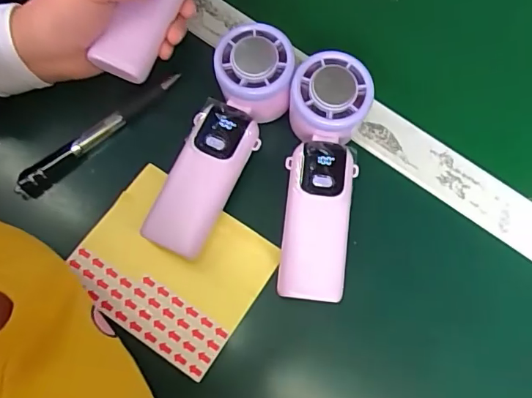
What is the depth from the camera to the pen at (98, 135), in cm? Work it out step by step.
Edges: (18, 193), (179, 73)
Actual size parallel to the image plane ≈ 14.9 cm
Apparent size = √((179 − 18)² + (193 − 73)²) = 201 px
Focal length ≈ 480 px
Depth = focal length × actual size / apparent size = 480 × 14.9 / 201 = 35.6 cm
